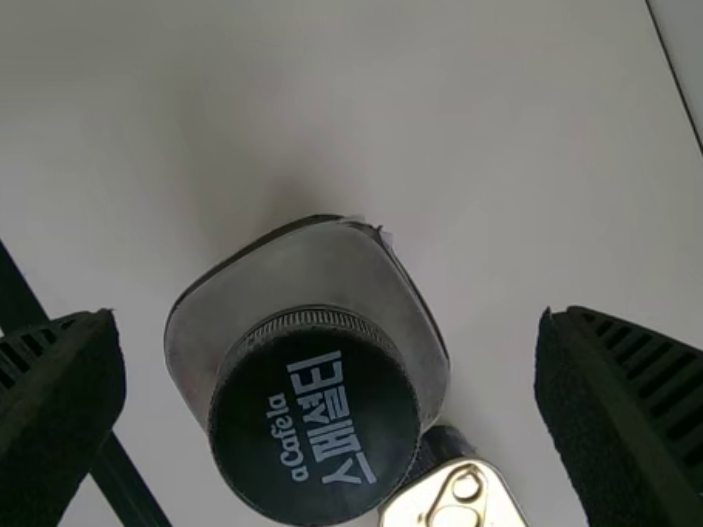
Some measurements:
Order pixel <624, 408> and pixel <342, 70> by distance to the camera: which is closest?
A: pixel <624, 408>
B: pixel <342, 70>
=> A
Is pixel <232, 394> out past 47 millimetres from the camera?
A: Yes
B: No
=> A
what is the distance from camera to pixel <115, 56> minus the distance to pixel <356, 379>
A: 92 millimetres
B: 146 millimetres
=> B
